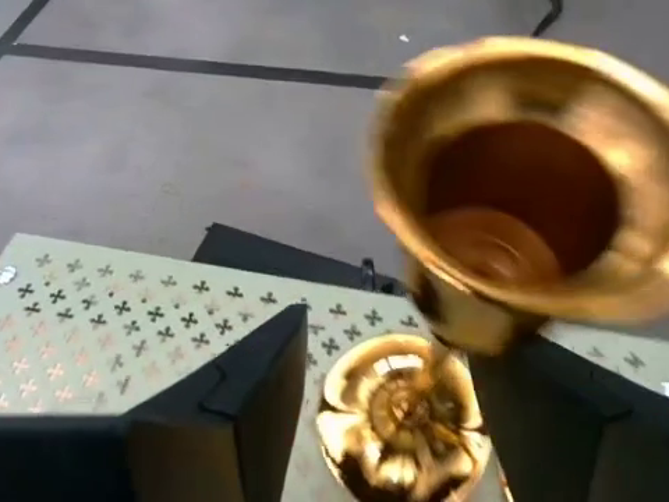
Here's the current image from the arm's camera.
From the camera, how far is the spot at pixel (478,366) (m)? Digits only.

0.10

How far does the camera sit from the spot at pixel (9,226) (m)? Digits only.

1.42

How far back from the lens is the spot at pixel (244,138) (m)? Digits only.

1.55

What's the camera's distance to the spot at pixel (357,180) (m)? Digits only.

1.44

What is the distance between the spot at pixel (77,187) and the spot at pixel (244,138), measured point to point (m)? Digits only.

0.56

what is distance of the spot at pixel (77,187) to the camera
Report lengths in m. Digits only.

1.48

